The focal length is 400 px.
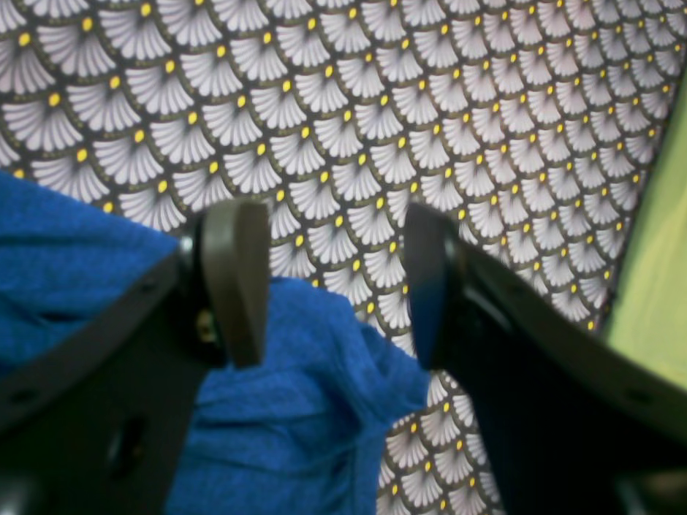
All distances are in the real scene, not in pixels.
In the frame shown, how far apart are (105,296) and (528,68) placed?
0.991ft

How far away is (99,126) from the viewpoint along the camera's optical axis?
0.19m

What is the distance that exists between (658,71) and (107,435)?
0.44m

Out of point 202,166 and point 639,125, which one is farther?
point 639,125

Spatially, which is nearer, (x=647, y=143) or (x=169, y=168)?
(x=169, y=168)

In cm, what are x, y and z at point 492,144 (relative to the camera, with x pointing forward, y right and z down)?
(27.4, 10.1, -7.7)

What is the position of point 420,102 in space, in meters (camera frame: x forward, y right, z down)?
(0.252, 0.048, -0.097)

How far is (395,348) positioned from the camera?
0.23 meters

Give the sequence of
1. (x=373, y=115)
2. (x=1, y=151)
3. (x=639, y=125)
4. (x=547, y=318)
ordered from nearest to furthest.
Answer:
(x=547, y=318)
(x=1, y=151)
(x=373, y=115)
(x=639, y=125)

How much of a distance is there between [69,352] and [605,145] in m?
0.36

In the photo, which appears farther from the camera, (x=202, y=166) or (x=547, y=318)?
(x=202, y=166)

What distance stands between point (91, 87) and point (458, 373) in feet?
0.68

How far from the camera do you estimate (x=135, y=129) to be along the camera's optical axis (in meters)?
0.20

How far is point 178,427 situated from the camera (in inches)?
3.33

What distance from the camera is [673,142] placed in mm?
333

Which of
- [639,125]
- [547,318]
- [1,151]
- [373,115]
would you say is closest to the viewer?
[547,318]

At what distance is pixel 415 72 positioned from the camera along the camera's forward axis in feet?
0.82

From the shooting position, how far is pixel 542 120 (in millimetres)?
289

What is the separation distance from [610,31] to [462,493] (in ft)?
1.19

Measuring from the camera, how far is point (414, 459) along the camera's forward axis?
259 millimetres

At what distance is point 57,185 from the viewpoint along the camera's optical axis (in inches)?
7.30

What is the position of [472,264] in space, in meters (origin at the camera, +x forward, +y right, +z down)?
(0.087, 0.028, 0.001)

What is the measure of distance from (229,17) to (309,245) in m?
0.13
